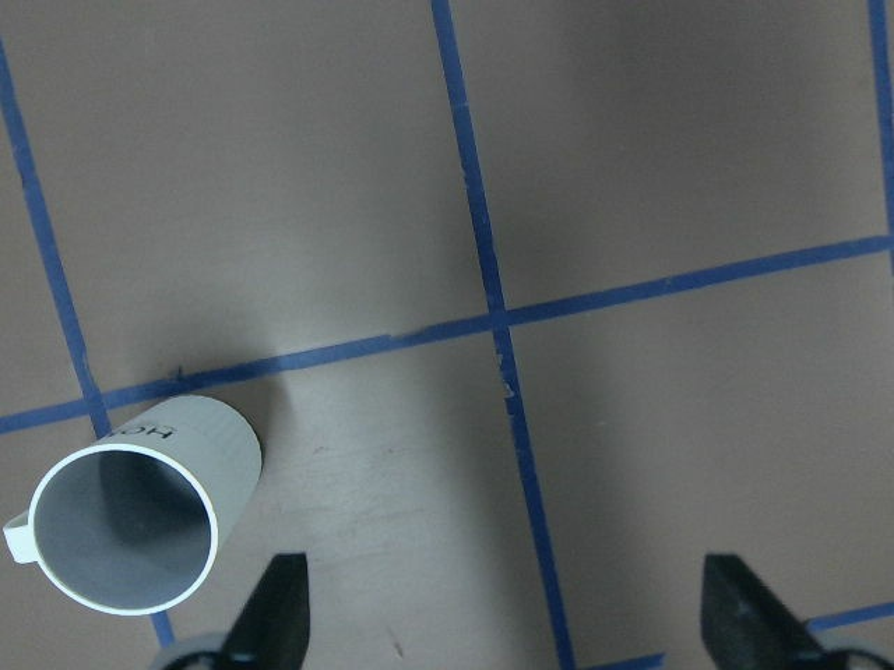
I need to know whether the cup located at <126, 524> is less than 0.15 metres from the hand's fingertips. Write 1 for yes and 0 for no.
0
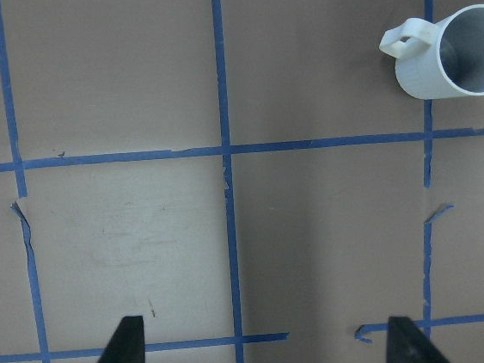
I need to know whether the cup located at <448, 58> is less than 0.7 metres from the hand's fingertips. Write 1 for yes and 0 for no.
1
